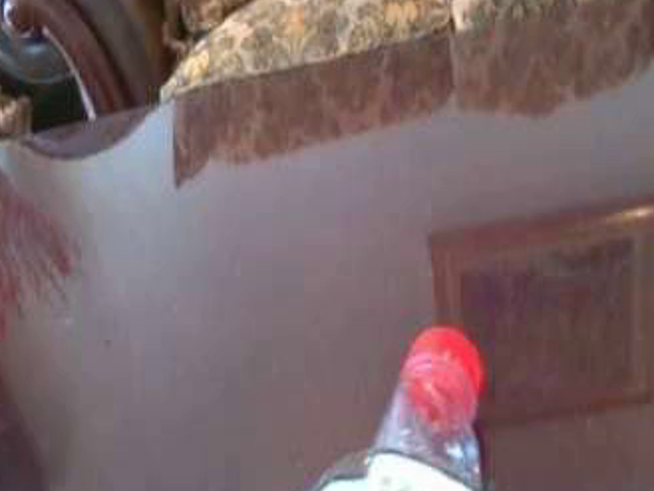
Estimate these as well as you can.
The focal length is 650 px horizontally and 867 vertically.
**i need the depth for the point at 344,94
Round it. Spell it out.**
twenty-seven inches

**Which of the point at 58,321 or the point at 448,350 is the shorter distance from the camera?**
the point at 448,350

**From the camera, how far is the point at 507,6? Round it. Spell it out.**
forty-one inches

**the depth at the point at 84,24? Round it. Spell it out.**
forty-seven inches

